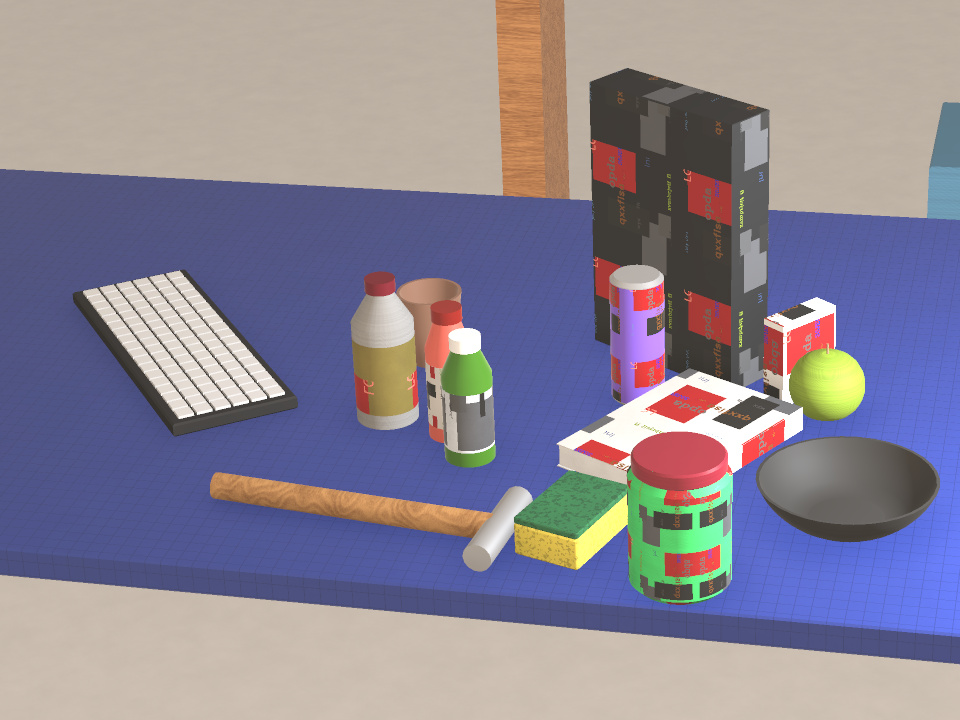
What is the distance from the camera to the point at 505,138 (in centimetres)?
371.7

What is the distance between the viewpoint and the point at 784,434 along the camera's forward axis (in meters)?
2.380

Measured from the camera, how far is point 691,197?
7.948ft

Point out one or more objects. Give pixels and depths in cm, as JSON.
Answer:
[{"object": "book", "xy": [686, 410], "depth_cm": 239.6}, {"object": "bowl", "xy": [847, 487], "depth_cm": 228.3}]

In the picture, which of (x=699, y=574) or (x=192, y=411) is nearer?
(x=699, y=574)

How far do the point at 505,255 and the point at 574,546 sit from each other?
69.6 centimetres

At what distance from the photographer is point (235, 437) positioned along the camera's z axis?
7.993 ft

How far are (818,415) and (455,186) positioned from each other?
10.015 feet

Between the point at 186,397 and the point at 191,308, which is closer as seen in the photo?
the point at 186,397

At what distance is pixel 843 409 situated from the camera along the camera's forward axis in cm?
238.6

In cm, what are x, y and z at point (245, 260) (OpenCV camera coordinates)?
(-26.6, -11.3, 282.4)

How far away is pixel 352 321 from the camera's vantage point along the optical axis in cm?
241.4

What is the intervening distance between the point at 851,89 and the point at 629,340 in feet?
11.609

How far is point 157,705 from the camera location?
3634 millimetres

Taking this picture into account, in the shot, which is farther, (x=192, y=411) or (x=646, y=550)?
(x=192, y=411)

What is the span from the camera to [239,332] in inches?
103.16

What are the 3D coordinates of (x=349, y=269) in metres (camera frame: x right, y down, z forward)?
(-0.146, -0.101, 2.790)

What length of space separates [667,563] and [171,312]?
0.776 metres
